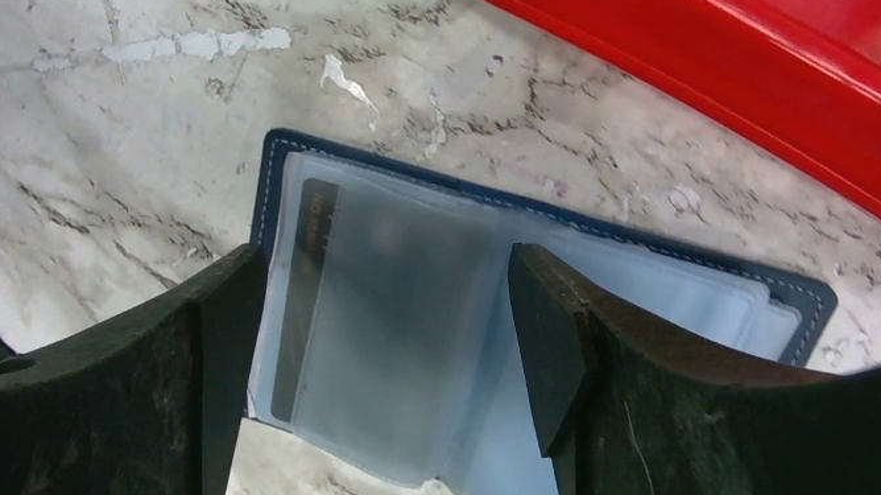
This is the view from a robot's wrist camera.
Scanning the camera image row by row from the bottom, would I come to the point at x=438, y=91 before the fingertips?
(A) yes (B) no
B
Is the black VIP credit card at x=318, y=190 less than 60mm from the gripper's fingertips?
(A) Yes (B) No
A
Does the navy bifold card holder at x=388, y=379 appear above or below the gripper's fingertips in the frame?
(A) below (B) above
A
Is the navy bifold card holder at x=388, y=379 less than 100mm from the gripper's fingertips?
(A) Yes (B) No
A
